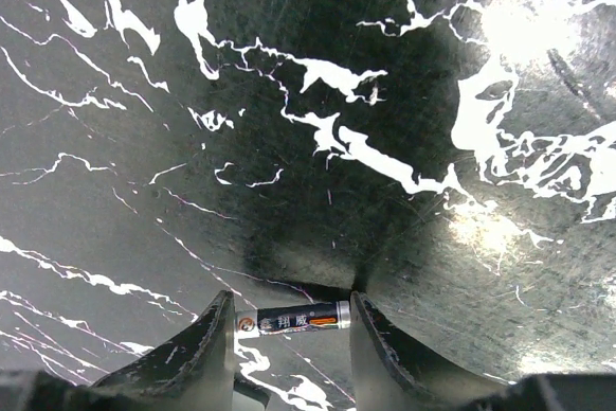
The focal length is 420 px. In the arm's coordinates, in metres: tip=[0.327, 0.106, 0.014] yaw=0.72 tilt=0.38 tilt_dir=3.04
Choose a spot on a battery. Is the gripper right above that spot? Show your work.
Battery: at (325, 316)
Spot straight below the gripper: (297, 306)
Gap right in the image ≈ 0.011 m
Gap up in the image ≈ -0.001 m
Image right, in the arm's axes = (cos(yaw), sin(yaw)) = (cos(0.72), sin(0.72)) = (0.752, 0.659)
Image up, in the arm's axes = (-sin(yaw), cos(yaw)) = (-0.659, 0.752)
Move = gap right × image right + gap up × image up = 0.011 × (0.752, 0.659) + (-0.001) × (-0.659, 0.752) = (0.009, 0.006) m
New position = tip + move = (0.327, 0.106) + (0.009, 0.006) = (0.336, 0.112) m
Length of the move = √(0.009² + 0.006²) = 0.011 m
Lined up (within 0.02 m)? 0.011 < 0.02, so yes
